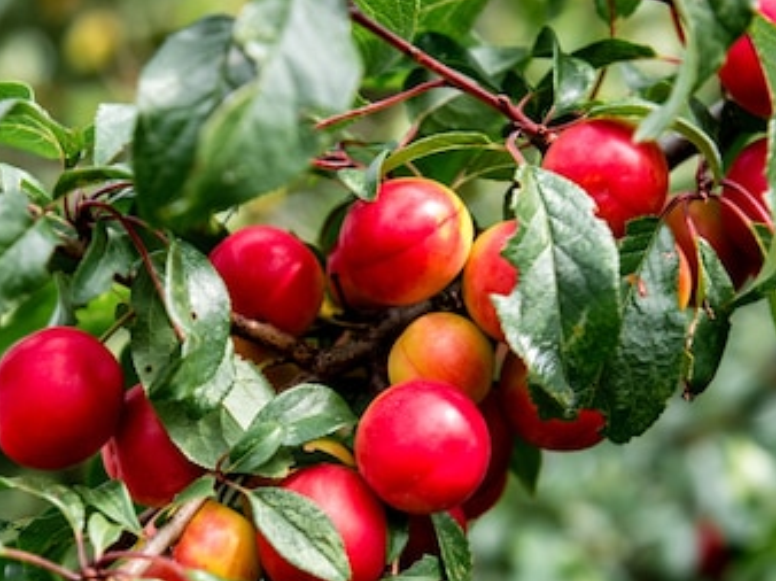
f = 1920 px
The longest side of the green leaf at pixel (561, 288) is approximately 44 mm.
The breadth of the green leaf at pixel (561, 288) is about 23 mm.
